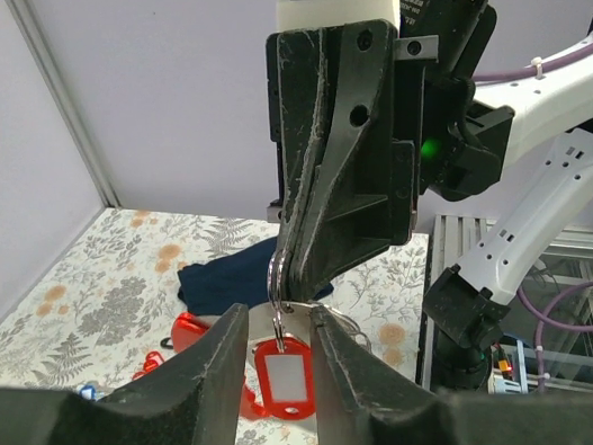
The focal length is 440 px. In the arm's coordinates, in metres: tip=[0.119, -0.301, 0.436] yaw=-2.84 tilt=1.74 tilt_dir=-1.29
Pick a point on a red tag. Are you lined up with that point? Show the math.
Red tag: at (285, 372)
Going straight down, the gripper lands at: (276, 336)
Error right in the image ≈ 0.002 m
Error up in the image ≈ -0.005 m
Image right, in the arm's axes = (cos(yaw), sin(yaw)) = (cos(-2.84), sin(-2.84)) = (-0.955, -0.297)
Image up, in the arm's axes = (-sin(yaw), cos(yaw)) = (0.297, -0.955)
Move = error right * image right + error up * image up = 0.002 * (-0.955, -0.297) + (-0.005) * (0.297, -0.955) = (-0.003, 0.004) m
Target = tip + move = (0.119, -0.301) + (-0.003, 0.004) = (0.116, -0.297) m
Distance to move = sqrt((-0.003)^2 + 0.004^2) = 0.005 m
Lined up (within 0.02 m)? 0.005 < 0.02, so yes
